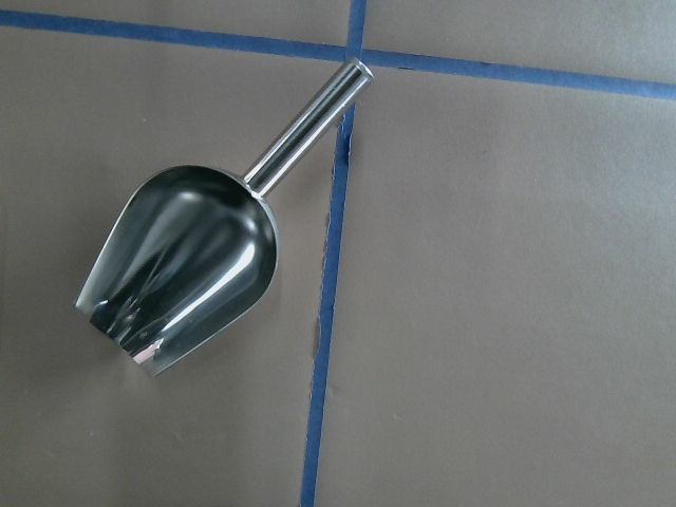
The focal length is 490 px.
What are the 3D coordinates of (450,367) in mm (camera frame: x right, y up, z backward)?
(78, -81, -342)

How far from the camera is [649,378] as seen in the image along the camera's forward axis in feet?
1.138

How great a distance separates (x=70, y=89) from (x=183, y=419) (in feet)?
0.772

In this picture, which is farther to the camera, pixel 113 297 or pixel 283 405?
pixel 283 405

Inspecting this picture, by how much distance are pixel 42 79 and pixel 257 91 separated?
140mm

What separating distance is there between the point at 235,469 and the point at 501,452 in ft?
0.621

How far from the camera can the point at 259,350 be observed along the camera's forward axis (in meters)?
0.338

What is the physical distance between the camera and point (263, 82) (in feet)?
1.061

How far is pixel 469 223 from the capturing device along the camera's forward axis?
0.335 m

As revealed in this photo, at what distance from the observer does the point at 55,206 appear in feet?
1.071

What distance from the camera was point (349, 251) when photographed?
334mm

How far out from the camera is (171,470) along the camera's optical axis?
34.3 centimetres

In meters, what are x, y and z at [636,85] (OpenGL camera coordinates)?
(0.201, 0.113, -0.330)

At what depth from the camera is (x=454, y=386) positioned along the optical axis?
34.4cm

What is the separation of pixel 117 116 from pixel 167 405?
198mm

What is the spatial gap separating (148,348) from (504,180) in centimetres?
26.3

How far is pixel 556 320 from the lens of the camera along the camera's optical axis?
342mm

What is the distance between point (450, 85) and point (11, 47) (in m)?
0.290

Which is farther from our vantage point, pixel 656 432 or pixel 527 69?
pixel 656 432

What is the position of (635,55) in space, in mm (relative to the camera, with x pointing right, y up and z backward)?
(200, 133, -328)

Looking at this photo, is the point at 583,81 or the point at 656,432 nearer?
the point at 583,81
